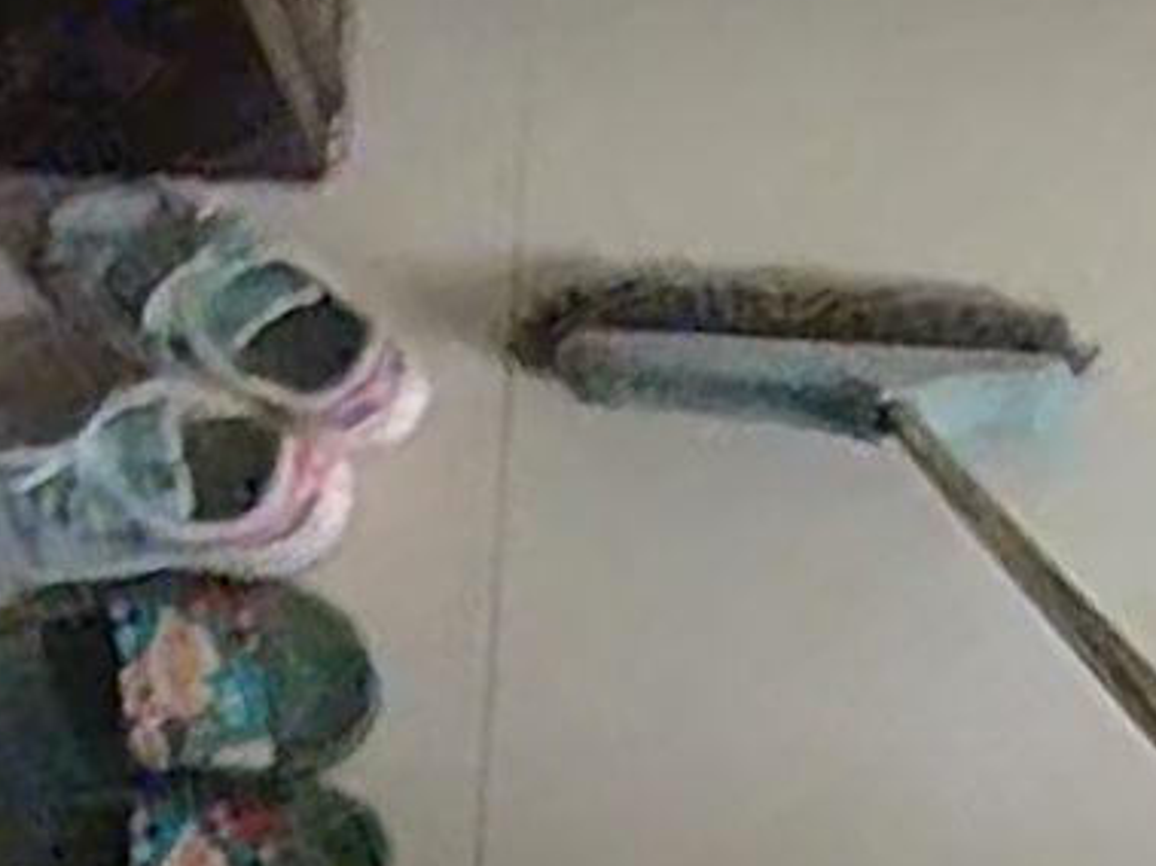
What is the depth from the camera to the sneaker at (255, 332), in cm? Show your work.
Opposite edges: (60, 197), (408, 435)
True span across the line of sight ≈ 22.8 cm
Span in the image = sqrt((408 - 60)^2 + (435 - 197)^2) = 422 px
Focal length ≈ 2160 px
Distance from the camera = focal length * true span / span in the image = 2160 * 22.8 / 422 = 116.7 cm
